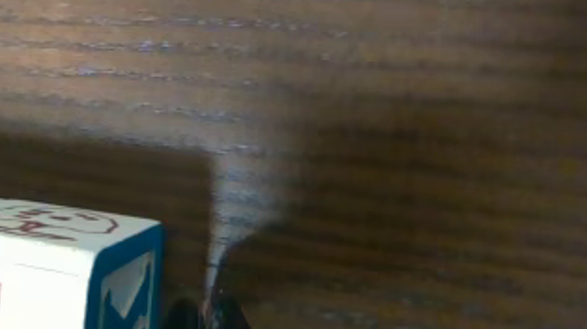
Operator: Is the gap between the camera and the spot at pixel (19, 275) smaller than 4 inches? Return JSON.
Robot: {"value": true}
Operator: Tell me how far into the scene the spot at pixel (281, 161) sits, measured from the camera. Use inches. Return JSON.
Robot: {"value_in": 4.1}
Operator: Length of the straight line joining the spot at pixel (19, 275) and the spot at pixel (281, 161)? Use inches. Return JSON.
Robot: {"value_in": 1.8}
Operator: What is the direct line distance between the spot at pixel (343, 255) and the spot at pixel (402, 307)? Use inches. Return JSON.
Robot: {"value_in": 0.5}
